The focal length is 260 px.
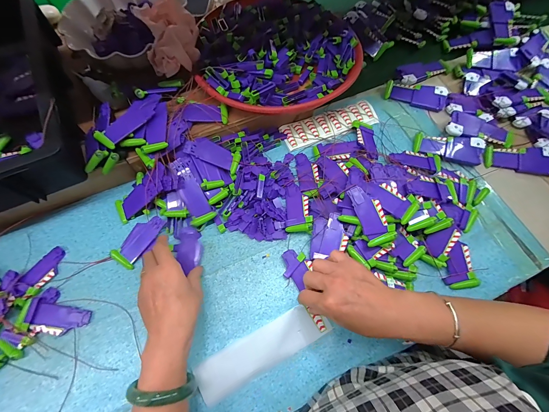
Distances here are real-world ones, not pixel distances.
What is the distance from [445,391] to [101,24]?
735mm

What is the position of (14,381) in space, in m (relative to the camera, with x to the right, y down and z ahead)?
(-0.348, 0.235, 0.341)

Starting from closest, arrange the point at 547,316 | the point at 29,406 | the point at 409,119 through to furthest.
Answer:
the point at 547,316 < the point at 29,406 < the point at 409,119

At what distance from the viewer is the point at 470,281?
38.8 centimetres

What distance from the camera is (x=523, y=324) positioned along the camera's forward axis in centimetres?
29.3

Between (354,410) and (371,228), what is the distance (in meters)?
0.219

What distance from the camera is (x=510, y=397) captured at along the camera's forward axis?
0.671 ft

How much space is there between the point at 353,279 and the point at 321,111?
1.139ft

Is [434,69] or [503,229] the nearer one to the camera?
[503,229]

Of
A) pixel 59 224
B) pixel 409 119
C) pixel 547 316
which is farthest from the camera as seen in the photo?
pixel 409 119

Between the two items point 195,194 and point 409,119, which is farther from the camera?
point 409,119

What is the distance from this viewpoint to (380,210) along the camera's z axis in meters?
0.378

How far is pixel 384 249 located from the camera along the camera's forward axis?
1.263 ft

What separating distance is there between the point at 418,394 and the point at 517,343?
0.156m

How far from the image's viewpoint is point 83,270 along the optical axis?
398 millimetres

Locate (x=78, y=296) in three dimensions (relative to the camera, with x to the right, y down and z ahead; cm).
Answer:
(-29.3, 13.6, 38.3)

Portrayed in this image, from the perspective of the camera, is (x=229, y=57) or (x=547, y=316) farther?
(x=229, y=57)

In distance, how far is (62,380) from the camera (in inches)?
13.49

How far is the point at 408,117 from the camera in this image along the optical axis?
52.4 cm

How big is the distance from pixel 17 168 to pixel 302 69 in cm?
45.3

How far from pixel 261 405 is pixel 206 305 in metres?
0.148

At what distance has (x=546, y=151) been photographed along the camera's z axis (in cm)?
47.1

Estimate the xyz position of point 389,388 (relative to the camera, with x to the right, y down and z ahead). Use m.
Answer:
(0.111, 0.177, 0.248)
